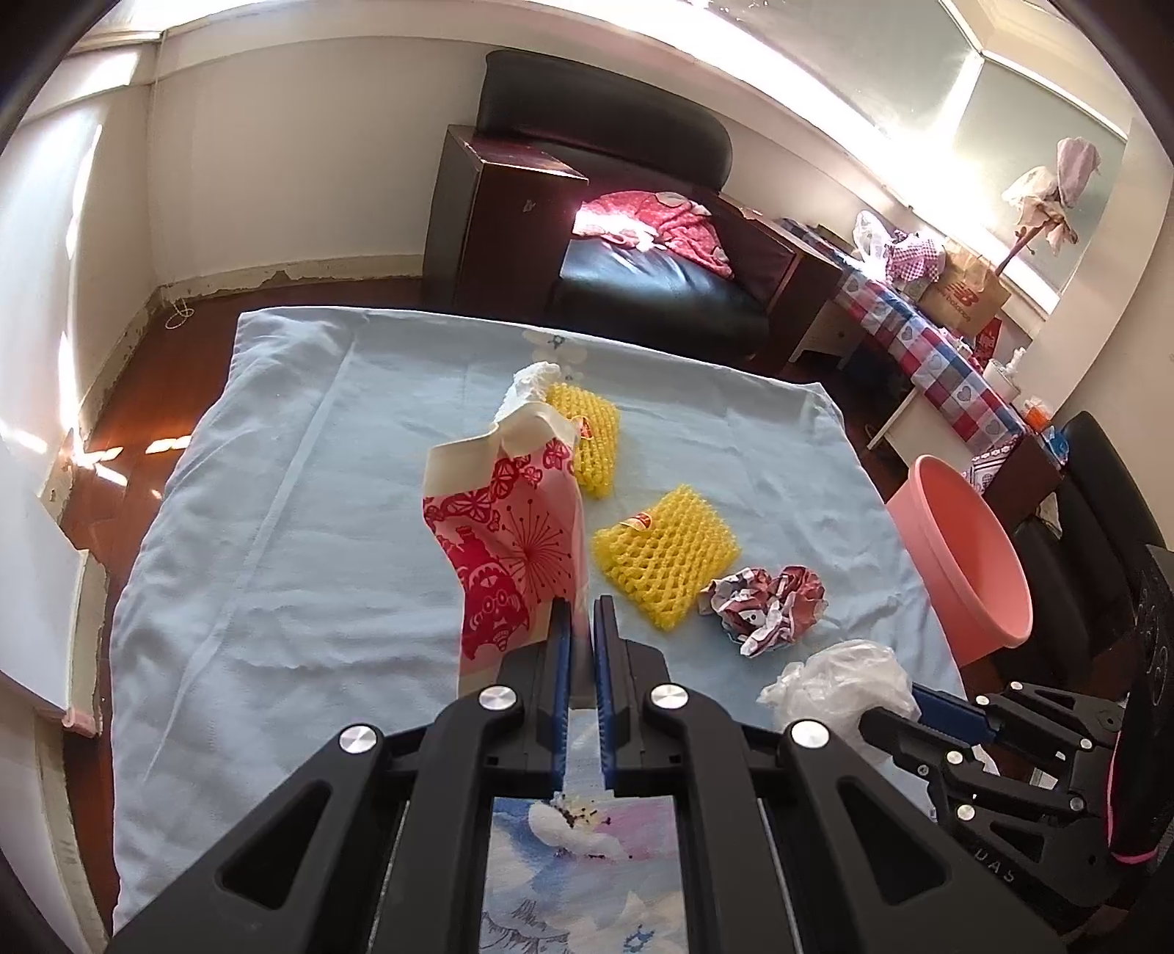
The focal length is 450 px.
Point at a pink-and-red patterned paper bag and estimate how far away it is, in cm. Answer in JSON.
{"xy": [514, 529], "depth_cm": 11.4}
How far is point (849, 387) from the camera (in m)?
1.780
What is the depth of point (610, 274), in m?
0.810
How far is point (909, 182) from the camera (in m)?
1.349
